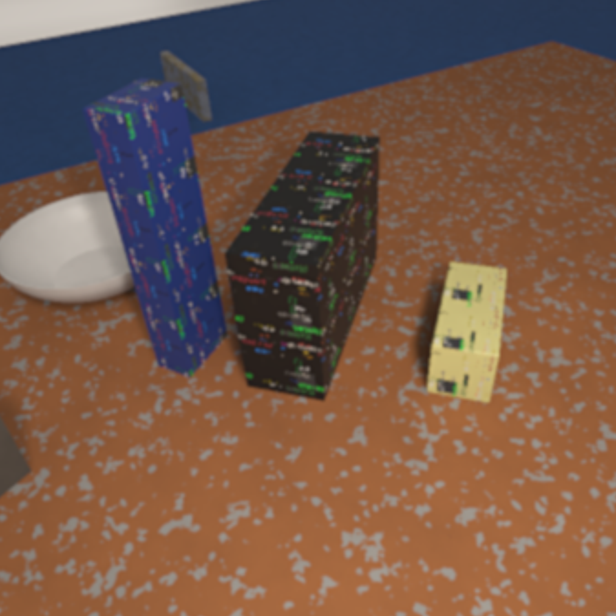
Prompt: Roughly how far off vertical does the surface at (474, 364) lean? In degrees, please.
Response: 0 degrees.

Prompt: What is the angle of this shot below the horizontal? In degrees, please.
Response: 40 degrees.

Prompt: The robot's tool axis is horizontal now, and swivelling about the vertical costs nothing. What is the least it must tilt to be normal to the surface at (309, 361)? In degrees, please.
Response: 0 degrees.

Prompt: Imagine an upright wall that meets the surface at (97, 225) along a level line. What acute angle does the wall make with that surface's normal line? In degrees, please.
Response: 41 degrees.

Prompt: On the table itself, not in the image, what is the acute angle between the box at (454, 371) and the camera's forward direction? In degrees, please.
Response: 19 degrees.

